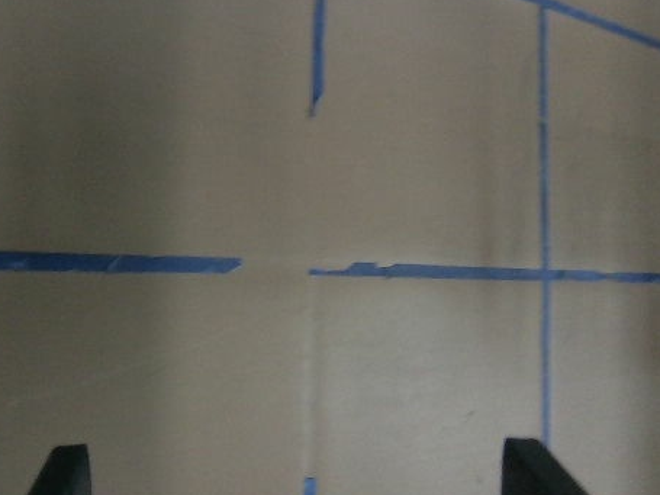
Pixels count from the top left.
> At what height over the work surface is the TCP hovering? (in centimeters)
Approx. 22.4 centimetres.
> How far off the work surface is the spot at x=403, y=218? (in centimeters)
Approx. 0.0 centimetres.
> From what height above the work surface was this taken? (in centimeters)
Approx. 35.5 centimetres.
